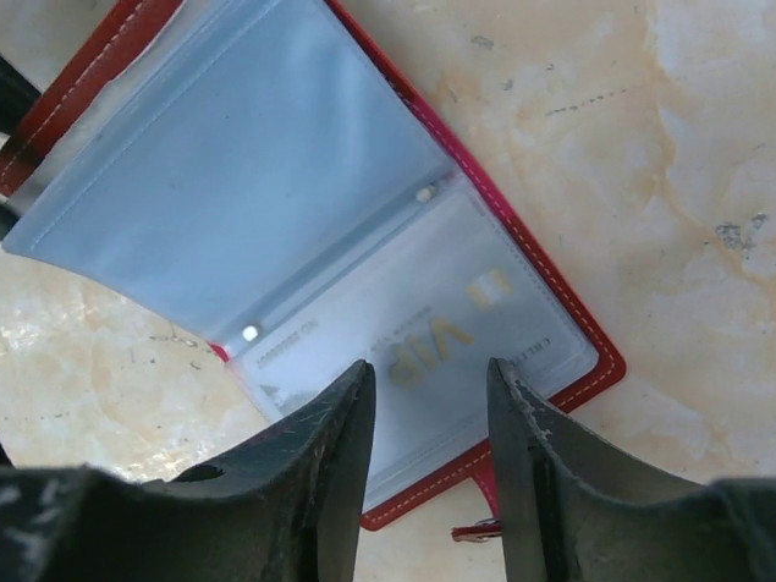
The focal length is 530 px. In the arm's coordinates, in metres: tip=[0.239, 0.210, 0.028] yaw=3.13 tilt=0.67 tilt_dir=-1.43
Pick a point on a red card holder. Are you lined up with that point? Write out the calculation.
Red card holder: at (80, 80)
Where the gripper would land if it went straight down: (432, 365)
Offset right in the picture ~ -0.080 m
Offset up in the picture ~ 0.075 m
Picture right, in the arm's axes = (cos(yaw), sin(yaw)) = (cos(3.13), sin(3.13)) = (-1.000, 0.012)
Picture up, in the arm's axes = (-sin(yaw), cos(yaw)) = (-0.012, -1.000)
Move = offset right * picture right + offset up * picture up = -0.080 * (-1.000, 0.012) + 0.075 * (-0.012, -1.000) = (0.079, -0.076) m
New position = tip + move = (0.239, 0.210) + (0.079, -0.076) = (0.318, 0.134) m
Length of the move = sqrt(0.079**2 + (-0.076)**2) = 0.110 m
Lined up (within 0.02 m)? 0.110 >= 0.02, so no
